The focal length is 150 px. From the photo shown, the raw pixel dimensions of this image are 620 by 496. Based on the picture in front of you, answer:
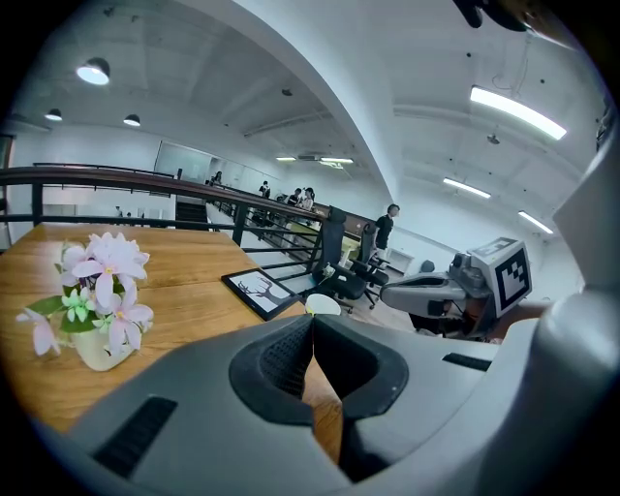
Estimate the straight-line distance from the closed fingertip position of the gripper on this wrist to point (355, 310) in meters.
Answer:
1.98

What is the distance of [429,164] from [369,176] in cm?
212.5

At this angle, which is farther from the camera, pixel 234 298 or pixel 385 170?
pixel 385 170

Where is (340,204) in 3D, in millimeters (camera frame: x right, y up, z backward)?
(1115, 1559, -5416)

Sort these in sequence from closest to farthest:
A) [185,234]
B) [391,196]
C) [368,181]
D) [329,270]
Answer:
[185,234] → [329,270] → [391,196] → [368,181]

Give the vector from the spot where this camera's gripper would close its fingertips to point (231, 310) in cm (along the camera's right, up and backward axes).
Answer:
(-20.0, -10.2, -19.9)

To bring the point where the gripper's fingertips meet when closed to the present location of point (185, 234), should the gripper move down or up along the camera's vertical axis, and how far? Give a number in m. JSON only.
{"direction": "up", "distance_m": 0.104}

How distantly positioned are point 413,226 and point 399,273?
163.8 cm

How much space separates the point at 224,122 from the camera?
3.74 metres

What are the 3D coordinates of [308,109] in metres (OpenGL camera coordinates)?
(-0.068, 3.391, -2.878)

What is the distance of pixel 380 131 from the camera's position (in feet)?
6.38

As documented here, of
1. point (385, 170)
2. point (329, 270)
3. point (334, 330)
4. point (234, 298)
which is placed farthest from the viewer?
point (385, 170)

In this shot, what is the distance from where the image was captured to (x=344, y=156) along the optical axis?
4651 mm

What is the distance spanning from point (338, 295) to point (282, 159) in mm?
5993

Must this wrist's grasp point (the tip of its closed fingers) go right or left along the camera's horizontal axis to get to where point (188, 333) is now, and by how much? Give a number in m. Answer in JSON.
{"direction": "left", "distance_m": 0.241}

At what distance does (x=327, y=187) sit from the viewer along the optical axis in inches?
220.19

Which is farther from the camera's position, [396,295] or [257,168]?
[257,168]

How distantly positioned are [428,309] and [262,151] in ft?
23.12

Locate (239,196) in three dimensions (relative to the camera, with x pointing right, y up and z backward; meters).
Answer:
(-0.471, 0.327, -0.883)

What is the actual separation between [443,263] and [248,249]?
5.48m

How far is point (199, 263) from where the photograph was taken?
0.42 m

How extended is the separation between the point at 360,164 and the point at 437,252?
3.99 meters

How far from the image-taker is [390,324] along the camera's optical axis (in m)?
1.75

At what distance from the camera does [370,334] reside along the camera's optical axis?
68 mm

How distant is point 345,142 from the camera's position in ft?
12.55

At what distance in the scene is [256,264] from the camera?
0.57 m

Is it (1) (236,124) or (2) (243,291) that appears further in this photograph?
(1) (236,124)
